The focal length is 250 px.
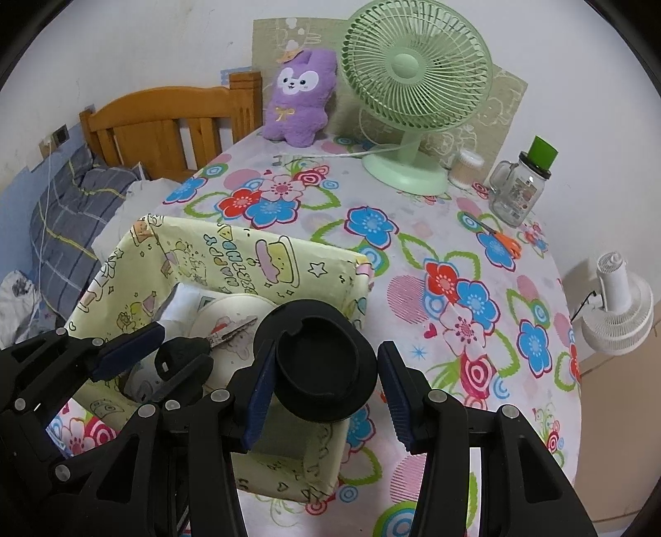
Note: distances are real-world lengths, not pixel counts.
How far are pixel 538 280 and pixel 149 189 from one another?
797mm

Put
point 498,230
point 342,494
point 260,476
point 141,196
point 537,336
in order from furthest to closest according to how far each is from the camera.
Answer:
1. point 141,196
2. point 498,230
3. point 537,336
4. point 342,494
5. point 260,476

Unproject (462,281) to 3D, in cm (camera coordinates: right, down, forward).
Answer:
(17.3, -0.3, 29.6)

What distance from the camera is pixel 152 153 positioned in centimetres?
63.2

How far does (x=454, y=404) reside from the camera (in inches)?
2.70

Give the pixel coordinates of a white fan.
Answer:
(619, 305)

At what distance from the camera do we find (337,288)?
0.191 m

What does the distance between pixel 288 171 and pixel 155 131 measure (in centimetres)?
58.8

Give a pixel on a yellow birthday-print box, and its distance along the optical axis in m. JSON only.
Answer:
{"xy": [231, 255], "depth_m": 0.186}

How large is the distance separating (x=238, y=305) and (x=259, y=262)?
3.9 centimetres

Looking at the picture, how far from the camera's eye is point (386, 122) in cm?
31.9

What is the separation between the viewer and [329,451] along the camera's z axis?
0.098 metres

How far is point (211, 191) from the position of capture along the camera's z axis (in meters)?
0.348

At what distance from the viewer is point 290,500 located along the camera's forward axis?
0.272ft

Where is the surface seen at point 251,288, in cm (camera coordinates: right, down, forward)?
(-6.5, 0.4, 20.9)

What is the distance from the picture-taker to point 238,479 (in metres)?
0.083

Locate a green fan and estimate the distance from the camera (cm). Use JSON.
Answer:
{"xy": [413, 83], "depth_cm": 23.0}

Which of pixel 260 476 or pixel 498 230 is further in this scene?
pixel 498 230

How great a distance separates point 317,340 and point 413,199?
345 mm

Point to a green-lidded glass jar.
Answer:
(520, 186)

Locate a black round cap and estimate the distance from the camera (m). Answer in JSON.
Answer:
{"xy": [326, 364], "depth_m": 0.113}

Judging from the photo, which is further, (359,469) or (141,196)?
(141,196)

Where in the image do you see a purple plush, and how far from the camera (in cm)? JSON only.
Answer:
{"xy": [302, 95], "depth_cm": 37.9}
